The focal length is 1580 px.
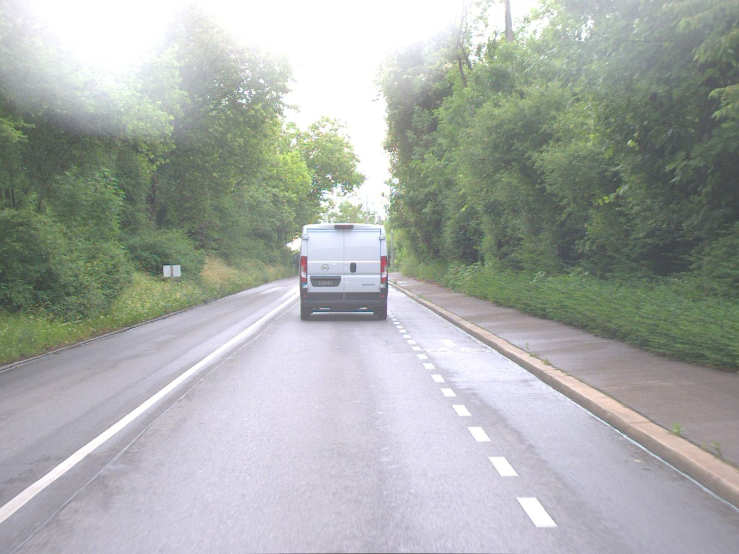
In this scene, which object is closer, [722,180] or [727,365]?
[727,365]

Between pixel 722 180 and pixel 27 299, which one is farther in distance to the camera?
pixel 27 299

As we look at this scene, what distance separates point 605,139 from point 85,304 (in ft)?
42.7

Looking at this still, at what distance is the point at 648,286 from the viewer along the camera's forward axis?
1041 inches

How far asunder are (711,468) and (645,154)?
538 inches

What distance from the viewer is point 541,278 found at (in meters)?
37.5

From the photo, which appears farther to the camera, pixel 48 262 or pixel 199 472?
pixel 48 262

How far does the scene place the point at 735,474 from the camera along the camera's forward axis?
32.9 feet

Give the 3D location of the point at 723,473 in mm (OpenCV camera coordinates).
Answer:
(2242, 1240, 10024)

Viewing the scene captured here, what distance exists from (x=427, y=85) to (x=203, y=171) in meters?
12.6

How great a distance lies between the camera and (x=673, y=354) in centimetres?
1963

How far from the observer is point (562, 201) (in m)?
33.7

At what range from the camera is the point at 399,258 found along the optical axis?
117 feet

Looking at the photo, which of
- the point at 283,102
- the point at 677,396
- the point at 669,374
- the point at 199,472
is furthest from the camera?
the point at 283,102

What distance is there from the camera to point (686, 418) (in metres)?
13.0

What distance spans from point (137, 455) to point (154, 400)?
4.59 metres

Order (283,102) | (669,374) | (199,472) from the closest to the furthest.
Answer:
(199,472), (669,374), (283,102)

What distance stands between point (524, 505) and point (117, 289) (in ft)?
86.4

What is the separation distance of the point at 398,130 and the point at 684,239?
45.9m

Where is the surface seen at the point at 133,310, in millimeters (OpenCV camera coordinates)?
(-5557, 784, 37260)

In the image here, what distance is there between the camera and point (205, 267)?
61.3m

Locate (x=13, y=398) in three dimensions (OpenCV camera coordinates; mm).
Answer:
(-4095, 1384, 18220)

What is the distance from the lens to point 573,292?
2852 cm
